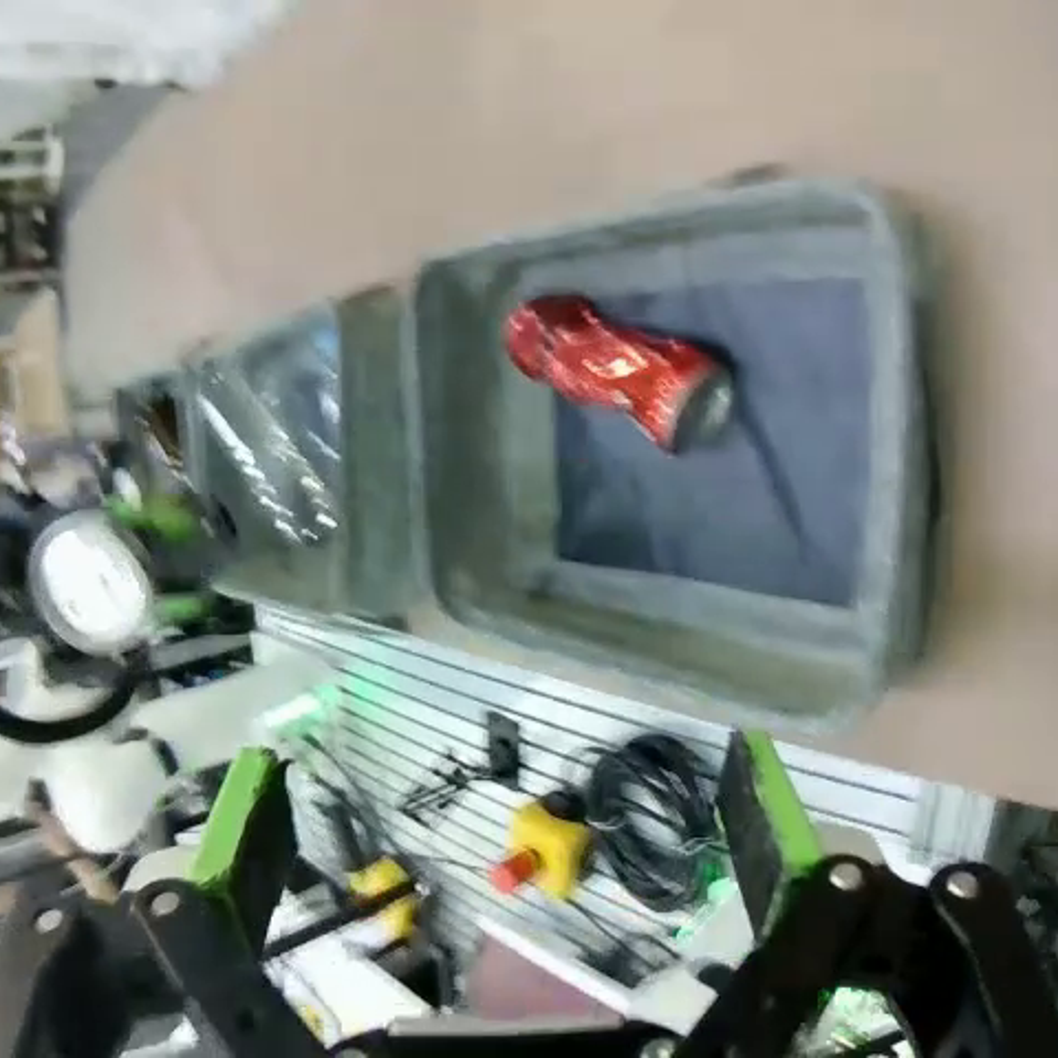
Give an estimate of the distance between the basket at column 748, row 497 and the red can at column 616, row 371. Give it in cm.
9.4
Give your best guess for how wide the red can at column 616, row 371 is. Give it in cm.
4.4
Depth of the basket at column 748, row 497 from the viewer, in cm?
40.0
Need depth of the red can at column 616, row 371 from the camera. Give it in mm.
399
